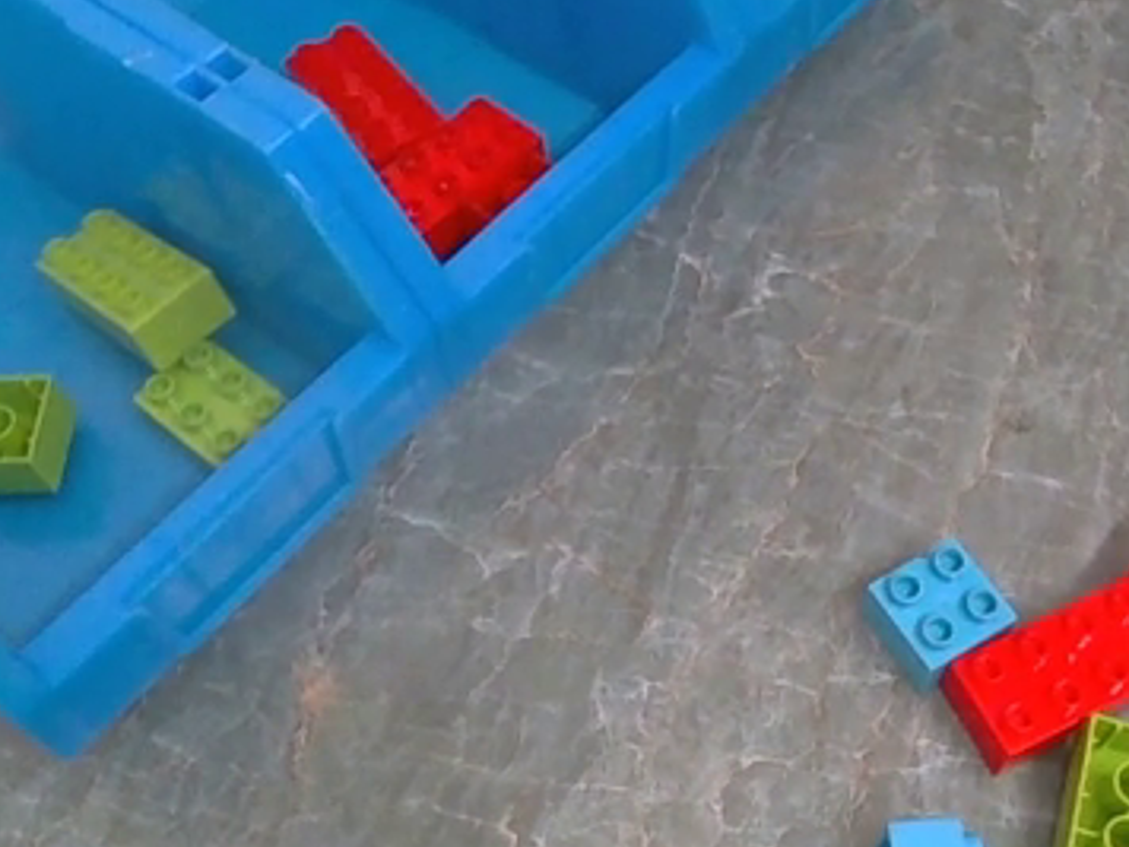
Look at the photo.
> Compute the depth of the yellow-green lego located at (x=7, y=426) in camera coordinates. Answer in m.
Roughly 0.390 m
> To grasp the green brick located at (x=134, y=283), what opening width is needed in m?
Roughly 0.033 m
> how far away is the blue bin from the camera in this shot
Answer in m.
Roughly 0.354 m
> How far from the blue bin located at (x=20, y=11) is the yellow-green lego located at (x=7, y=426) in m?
Roughly 0.123 m
